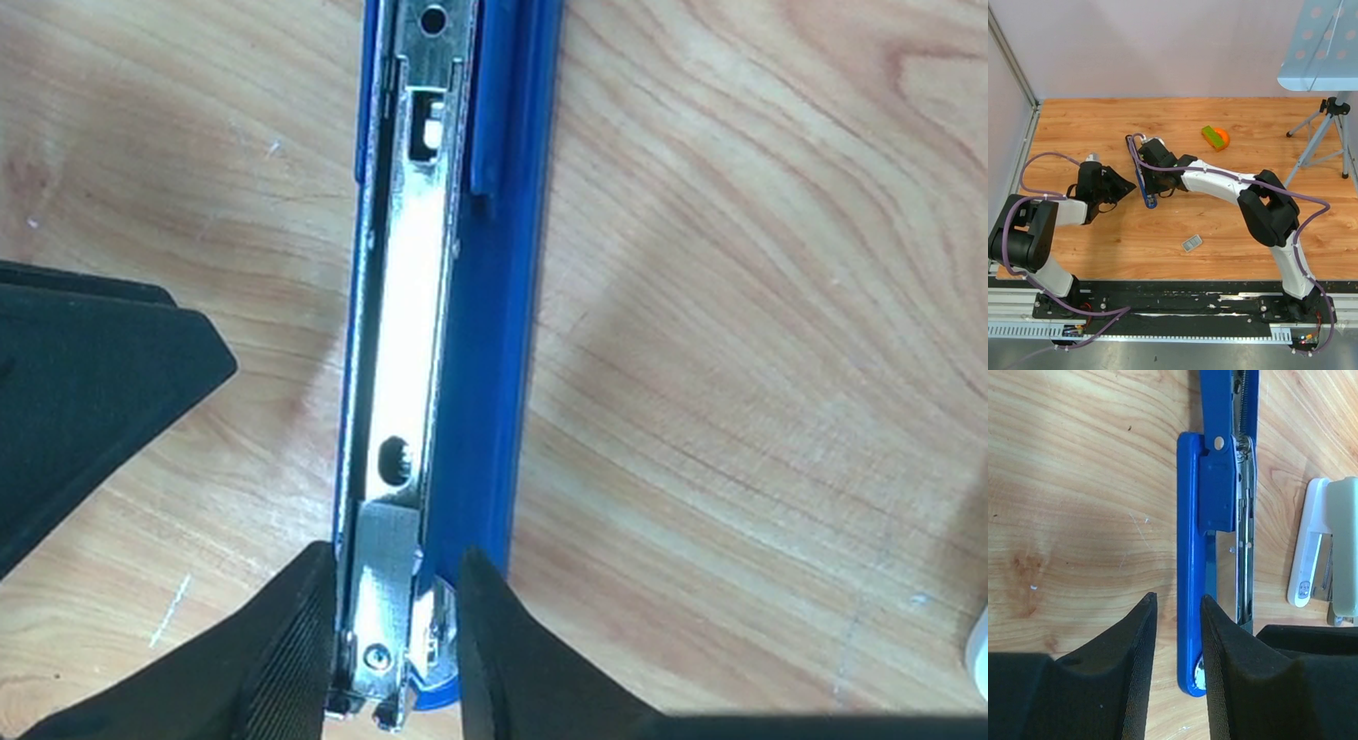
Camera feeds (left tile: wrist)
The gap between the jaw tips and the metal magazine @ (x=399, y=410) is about 26 millimeters.
